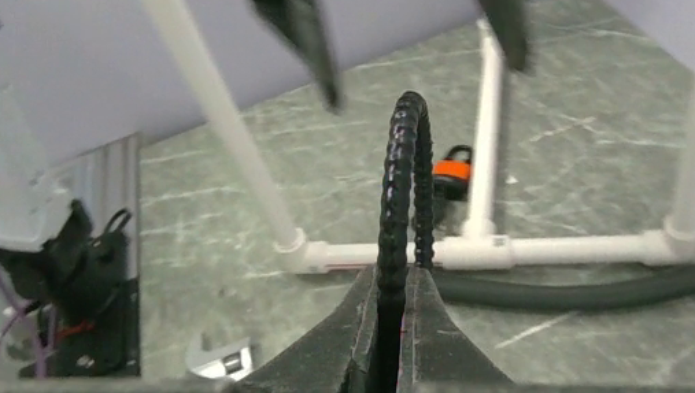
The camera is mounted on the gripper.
### Please compare the point at (x=269, y=355) and the point at (x=77, y=126) and say which is nearer to the camera.
It looks like the point at (x=269, y=355) is nearer.

### What's the z-distance of the point at (x=368, y=356) from the camera?
I'd estimate 88 millimeters.

### Depth reading at the point at (x=195, y=206)?
Around 776 millimeters.

### Distance, the point at (x=294, y=144) to the point at (x=269, y=355)?
I get 310 millimeters.

### Between the point at (x=487, y=44) and the point at (x=195, y=206), how far is it?
435 millimeters or so.

